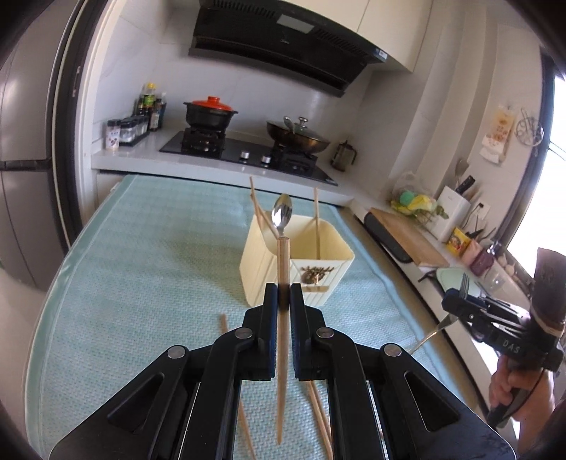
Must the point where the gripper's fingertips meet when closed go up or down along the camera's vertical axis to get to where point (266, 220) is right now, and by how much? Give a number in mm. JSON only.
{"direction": "up", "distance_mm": 59}

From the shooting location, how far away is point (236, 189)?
706mm

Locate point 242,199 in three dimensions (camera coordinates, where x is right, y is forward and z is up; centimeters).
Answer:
(-12.1, 66.7, 10.8)

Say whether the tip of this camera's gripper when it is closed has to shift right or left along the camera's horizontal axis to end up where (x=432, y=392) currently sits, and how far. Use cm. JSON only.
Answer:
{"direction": "right", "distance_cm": 4.6}

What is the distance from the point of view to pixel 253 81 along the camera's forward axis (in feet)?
3.203

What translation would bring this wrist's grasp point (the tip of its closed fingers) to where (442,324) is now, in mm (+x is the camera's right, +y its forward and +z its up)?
(183, 51, -68)

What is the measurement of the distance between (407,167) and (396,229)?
0.484 meters

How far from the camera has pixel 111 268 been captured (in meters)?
0.304

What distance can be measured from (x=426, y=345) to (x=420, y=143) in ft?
3.123

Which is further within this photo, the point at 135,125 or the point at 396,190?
the point at 396,190

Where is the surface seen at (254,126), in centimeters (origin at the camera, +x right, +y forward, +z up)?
(-15.0, 114.1, 61.5)

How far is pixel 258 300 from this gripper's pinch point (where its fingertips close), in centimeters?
22.5

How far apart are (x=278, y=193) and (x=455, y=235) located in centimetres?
84.9

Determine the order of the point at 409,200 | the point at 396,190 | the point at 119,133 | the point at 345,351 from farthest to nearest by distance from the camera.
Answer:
the point at 396,190, the point at 409,200, the point at 119,133, the point at 345,351

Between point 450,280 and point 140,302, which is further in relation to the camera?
point 450,280

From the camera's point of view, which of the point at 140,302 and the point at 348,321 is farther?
the point at 348,321

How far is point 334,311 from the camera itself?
1.332 ft

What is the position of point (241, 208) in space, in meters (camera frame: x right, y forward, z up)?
(-0.113, 0.622, 0.073)

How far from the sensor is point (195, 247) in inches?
16.98

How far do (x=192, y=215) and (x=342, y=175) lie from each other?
0.919 meters

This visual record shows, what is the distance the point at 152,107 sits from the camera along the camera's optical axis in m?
0.810

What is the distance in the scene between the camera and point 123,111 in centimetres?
64.3

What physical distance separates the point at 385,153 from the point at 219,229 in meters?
0.922

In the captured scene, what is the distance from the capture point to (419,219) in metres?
0.913

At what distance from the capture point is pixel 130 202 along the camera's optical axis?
47.0cm

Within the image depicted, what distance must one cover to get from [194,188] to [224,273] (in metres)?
0.348

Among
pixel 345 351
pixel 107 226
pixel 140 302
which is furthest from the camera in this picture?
pixel 107 226
